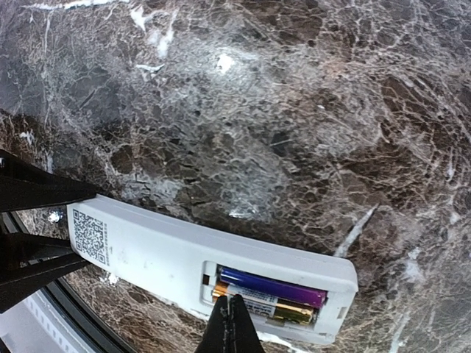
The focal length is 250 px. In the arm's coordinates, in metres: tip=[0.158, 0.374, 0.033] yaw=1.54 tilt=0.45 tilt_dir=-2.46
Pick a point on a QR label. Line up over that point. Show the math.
QR label: at (90, 231)
Going straight down, the gripper lands at: (243, 279)
Offset right in the picture: about -0.077 m
Offset up in the picture: about 0.022 m
Picture right, in the arm's axes = (cos(yaw), sin(yaw)) = (cos(1.54), sin(1.54)) = (0.031, 1.000)
Picture up, in the arm's axes = (-sin(yaw), cos(yaw)) = (-1.000, 0.031)
Move = offset right * picture right + offset up * picture up = -0.077 * (0.031, 1.000) + 0.022 * (-1.000, 0.031) = (-0.024, -0.076) m
New position = tip + move = (0.158, 0.374) + (-0.024, -0.076) = (0.134, 0.298) m
Distance to move = sqrt((-0.024)^2 + (-0.076)^2) = 0.080 m
Lined up before the move (within 0.02 m)? 0.080 >= 0.02, so no
